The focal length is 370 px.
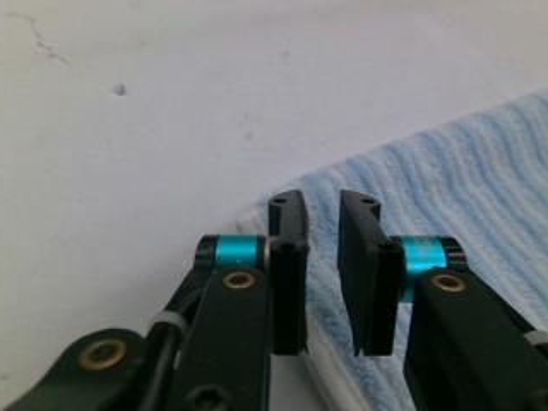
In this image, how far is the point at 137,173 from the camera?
0.459 feet

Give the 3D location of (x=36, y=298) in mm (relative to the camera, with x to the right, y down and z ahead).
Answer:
(-70, 28, 111)

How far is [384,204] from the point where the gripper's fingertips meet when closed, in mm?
40

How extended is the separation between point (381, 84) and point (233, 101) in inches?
3.13

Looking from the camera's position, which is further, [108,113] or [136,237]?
[108,113]

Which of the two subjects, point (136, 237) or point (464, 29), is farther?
point (464, 29)

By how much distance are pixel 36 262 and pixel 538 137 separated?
21.5cm

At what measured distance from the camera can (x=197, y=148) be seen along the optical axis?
0.495ft

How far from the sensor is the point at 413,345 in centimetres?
7.1

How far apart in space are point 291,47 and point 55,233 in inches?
5.67

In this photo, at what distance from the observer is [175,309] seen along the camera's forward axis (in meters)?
0.07

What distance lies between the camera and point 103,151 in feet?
0.47

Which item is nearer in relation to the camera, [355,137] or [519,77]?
[355,137]

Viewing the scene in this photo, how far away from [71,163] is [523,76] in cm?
24.9

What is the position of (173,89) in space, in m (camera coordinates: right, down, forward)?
(-0.044, -0.051, 0.166)

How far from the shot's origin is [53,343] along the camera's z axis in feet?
0.35

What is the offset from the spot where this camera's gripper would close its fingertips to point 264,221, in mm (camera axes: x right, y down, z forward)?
(-16, -2, 11)

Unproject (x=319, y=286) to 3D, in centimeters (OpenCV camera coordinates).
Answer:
(1.3, 2.3, 10.5)

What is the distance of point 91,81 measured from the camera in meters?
0.16

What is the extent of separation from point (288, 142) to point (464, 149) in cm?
7.8

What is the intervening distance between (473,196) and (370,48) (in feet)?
0.34

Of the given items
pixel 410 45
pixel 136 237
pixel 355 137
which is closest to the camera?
pixel 136 237

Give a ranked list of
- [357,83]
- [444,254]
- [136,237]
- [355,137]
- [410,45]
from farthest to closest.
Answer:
[410,45] → [357,83] → [355,137] → [136,237] → [444,254]

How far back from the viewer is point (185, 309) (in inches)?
2.74

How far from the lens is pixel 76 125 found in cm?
14.7

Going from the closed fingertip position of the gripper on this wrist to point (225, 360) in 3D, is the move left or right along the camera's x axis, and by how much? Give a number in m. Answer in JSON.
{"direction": "left", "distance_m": 0.019}

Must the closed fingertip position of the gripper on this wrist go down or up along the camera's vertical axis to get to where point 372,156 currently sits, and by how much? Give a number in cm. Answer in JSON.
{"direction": "up", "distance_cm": 2.7}
